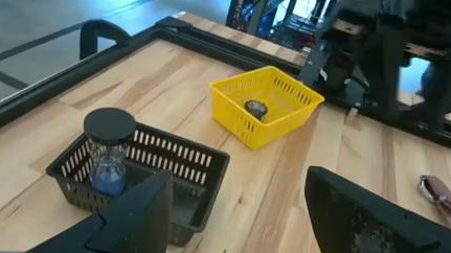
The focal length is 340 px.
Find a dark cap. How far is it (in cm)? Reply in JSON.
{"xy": [109, 120], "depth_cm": 30.9}
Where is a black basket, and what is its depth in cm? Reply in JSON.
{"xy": [160, 151], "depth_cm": 39.4}
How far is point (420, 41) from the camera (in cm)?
30.3
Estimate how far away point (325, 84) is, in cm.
63.6
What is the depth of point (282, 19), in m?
2.979
